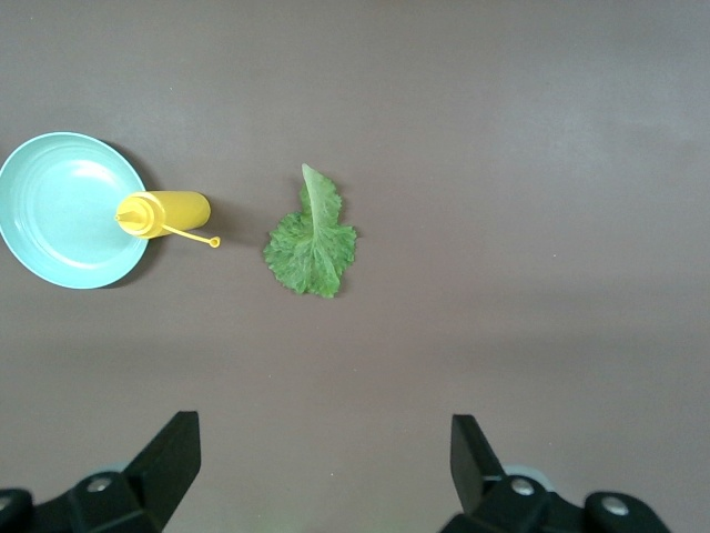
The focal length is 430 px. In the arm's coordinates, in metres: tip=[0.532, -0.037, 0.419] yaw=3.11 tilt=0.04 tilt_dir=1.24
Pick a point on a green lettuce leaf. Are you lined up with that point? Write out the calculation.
Green lettuce leaf: pixel (313, 235)
Where the gripper would land: (350, 264)
Error right in the picture ≈ -0.047 m
Error up in the picture ≈ 0.040 m
Picture right, in the arm's axes = (cos(yaw), sin(yaw)) = (cos(3.11), sin(3.11)) = (-1.000, 0.032)
Picture up, in the arm's axes = (-sin(yaw), cos(yaw)) = (-0.032, -1.000)
Move = error right × picture right + error up × picture up = -0.047 × (-1.000, 0.032) + 0.040 × (-0.032, -1.000) = (0.046, -0.042) m
Target = tip + move = (0.532, -0.037) + (0.046, -0.042) = (0.578, -0.079) m
Length of the move = √(0.046² + (-0.042)²) = 0.062 m
Lined up (within 0.02 m)? 0.062 ≥ 0.02, so no
